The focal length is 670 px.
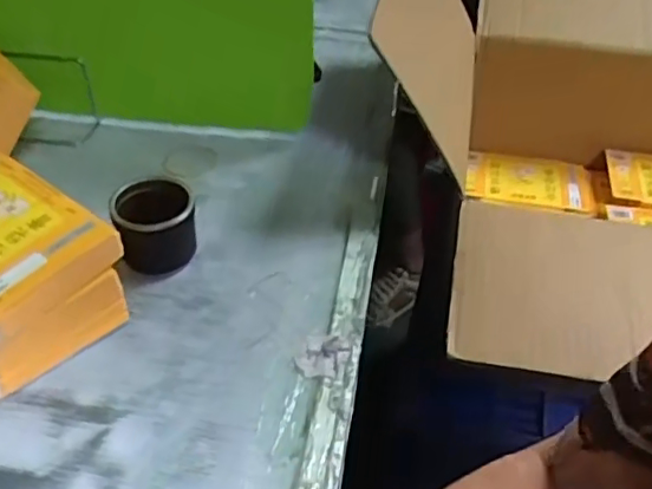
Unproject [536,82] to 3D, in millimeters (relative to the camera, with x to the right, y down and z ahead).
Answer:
(249, -192, 787)

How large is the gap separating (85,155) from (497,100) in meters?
0.490

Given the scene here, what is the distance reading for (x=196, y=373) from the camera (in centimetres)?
47.9

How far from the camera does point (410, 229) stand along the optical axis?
1.237 metres

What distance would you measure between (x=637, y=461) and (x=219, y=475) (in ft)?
0.835

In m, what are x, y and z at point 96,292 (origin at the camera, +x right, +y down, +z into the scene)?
(-0.166, 0.035, 0.483)

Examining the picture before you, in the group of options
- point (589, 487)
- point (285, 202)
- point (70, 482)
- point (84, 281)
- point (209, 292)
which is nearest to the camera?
point (589, 487)

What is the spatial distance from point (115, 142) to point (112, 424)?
1.100ft

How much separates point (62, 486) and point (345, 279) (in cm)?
25.8

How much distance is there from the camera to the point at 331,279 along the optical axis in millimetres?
551

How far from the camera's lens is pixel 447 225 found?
4.222ft

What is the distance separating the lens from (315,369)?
1.594ft

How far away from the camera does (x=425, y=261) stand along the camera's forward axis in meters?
1.326

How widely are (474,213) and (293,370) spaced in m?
0.207

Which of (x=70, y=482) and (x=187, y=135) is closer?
(x=70, y=482)

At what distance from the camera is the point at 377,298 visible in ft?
4.329

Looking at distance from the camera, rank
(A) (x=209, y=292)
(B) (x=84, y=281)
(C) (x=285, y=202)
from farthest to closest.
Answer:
(C) (x=285, y=202), (A) (x=209, y=292), (B) (x=84, y=281)

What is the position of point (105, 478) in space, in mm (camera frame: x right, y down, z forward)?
(-139, 148, 421)

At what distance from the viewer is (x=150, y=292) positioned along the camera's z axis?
0.536 m

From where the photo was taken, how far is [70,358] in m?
0.483

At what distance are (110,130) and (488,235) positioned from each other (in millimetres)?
399

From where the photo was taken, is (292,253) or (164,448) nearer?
(164,448)

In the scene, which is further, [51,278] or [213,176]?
[213,176]
